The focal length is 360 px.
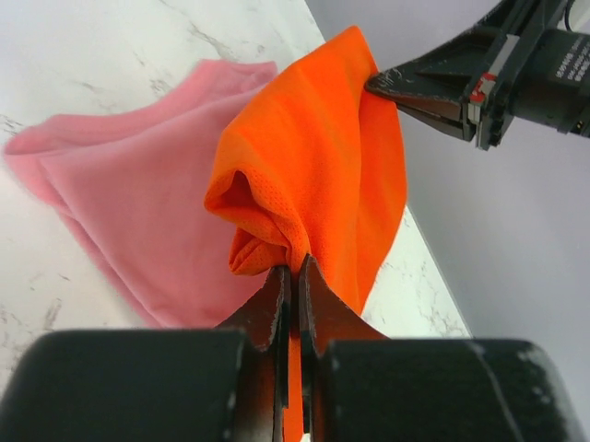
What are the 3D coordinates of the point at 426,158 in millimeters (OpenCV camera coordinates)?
(169, -86, 483)

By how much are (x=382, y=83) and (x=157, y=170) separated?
179 mm

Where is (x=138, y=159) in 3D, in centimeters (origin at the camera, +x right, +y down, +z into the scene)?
(-10.9, -4.3, 24.4)

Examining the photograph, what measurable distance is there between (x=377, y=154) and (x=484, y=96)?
0.281 ft

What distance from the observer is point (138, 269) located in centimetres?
23.7

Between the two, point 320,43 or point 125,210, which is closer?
point 125,210

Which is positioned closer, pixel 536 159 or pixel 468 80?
pixel 468 80

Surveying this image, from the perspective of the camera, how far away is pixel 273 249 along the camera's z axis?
13.7 centimetres

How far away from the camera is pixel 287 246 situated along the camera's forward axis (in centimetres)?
13.2

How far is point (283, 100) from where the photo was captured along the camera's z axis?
171mm

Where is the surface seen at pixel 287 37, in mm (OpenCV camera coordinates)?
(-15, -209, 404)

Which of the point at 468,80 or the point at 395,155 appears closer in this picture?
the point at 468,80

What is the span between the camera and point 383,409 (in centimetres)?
2.9

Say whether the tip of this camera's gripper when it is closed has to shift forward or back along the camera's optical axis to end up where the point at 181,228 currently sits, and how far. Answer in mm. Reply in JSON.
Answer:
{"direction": "forward", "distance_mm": 106}

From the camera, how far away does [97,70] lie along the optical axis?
263 millimetres

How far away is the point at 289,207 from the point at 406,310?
12.78 inches

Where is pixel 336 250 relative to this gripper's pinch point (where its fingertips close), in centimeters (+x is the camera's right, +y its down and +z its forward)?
(1.8, -0.6, 0.9)

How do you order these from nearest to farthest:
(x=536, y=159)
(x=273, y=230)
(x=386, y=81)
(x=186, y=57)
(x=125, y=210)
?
(x=273, y=230), (x=125, y=210), (x=386, y=81), (x=186, y=57), (x=536, y=159)

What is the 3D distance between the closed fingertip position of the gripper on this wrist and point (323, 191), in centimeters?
3.9

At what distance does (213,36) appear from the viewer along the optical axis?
1.113 feet

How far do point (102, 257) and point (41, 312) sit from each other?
0.045 m

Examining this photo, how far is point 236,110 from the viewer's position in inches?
11.92

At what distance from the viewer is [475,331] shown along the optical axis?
1.685ft

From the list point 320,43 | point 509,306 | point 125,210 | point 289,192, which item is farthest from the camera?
point 509,306

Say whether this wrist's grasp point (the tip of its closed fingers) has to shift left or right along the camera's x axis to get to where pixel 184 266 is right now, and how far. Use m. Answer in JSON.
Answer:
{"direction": "left", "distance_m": 0.081}

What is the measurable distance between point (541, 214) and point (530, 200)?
0.067 ft

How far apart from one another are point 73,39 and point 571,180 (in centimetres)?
48.7
